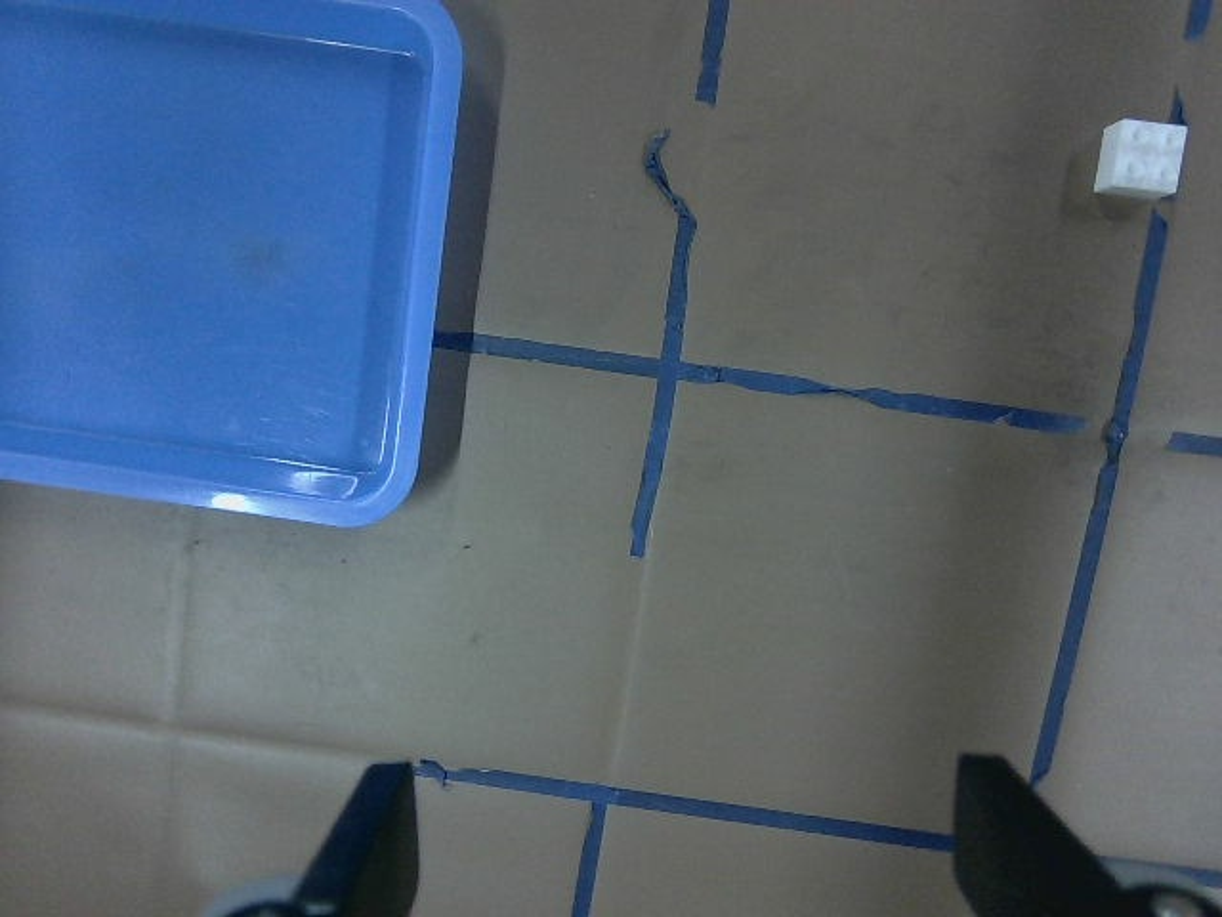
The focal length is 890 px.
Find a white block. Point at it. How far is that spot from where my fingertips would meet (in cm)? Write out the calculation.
Where the fingertips would meet: at (680, 778), depth: about 16.0 cm
White block: at (1142, 151), depth: about 42.8 cm
Ahead = object depth - fingertip depth = 42.8 - 16.0 = 26.8 cm
Right of the fingertips: about 24.4 cm
Down from the fingertips: about -20.6 cm
Distance = sqrt(ahead^2 + right^2 + down^2) = sqrt(26.8^2 + 24.4^2 + (-20.6)^2) = 41.7 cm
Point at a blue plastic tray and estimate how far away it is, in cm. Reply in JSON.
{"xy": [226, 167], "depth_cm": 45.7}
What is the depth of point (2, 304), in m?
0.469
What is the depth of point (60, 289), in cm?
46.7
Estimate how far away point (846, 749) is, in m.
0.494
